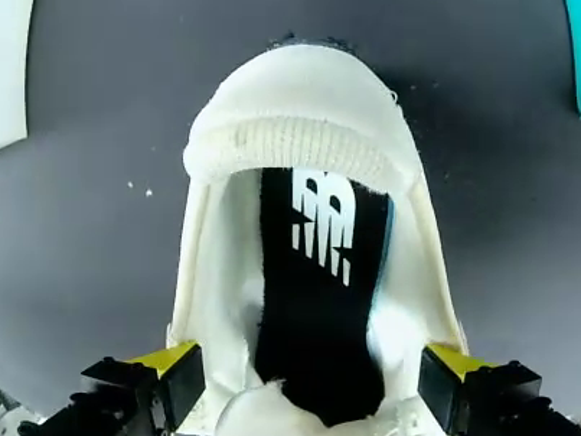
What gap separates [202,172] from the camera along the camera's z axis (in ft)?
0.285

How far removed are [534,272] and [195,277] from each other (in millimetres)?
230

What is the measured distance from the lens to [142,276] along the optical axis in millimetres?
193

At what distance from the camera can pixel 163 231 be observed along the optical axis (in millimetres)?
182

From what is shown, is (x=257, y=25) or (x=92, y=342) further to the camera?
(x=92, y=342)

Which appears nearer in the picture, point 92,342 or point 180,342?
point 180,342

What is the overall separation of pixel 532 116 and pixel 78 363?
0.442m

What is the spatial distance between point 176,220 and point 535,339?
311mm

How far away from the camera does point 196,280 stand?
3.94 inches

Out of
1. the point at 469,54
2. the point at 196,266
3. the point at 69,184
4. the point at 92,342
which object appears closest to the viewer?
the point at 196,266

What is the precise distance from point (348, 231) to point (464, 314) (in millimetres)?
135

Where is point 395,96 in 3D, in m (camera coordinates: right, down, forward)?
(0.055, -0.066, 0.148)

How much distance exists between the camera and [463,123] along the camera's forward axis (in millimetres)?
150

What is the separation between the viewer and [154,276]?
0.192 metres

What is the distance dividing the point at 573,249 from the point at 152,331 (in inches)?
13.55

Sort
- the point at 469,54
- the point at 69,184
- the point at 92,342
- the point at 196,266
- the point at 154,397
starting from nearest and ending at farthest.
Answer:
the point at 154,397 → the point at 196,266 → the point at 469,54 → the point at 69,184 → the point at 92,342

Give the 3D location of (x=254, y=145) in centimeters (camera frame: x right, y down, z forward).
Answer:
(-1.0, -2.0, 8.0)

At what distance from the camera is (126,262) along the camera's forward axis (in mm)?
191

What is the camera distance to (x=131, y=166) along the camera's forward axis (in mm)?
171

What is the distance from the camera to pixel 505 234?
168mm

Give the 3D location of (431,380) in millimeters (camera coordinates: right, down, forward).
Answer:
(48, 56, 87)

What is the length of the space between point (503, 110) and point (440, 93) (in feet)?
0.149

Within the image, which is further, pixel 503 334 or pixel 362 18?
pixel 503 334
